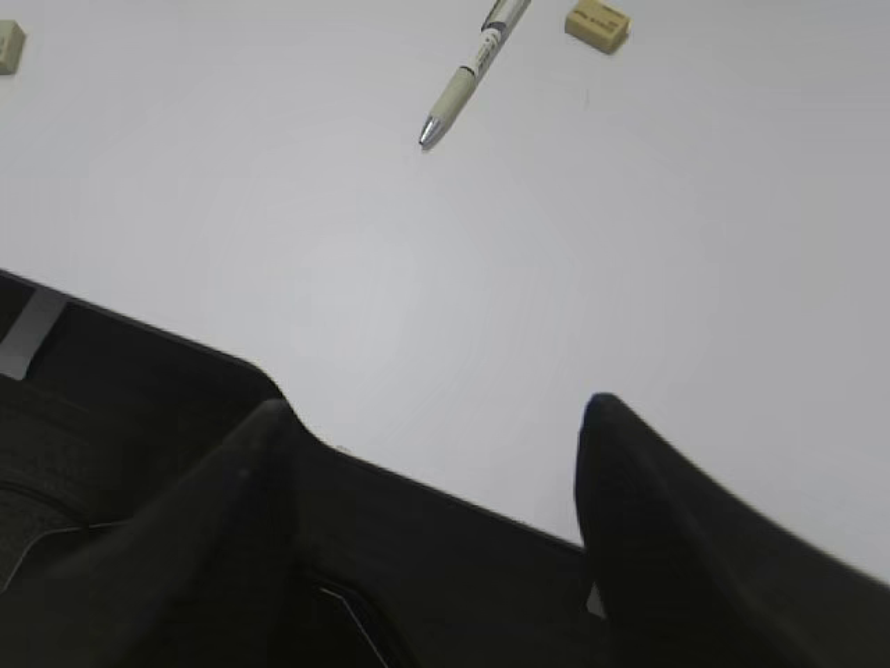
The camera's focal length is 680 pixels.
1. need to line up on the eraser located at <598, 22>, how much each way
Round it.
Right by 10 centimeters, up by 6 centimeters.
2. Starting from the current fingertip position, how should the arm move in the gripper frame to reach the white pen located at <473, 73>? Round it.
Right by 2 centimeters, up by 3 centimeters, forward by 31 centimeters.
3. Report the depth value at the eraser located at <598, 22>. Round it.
About 39 centimeters.
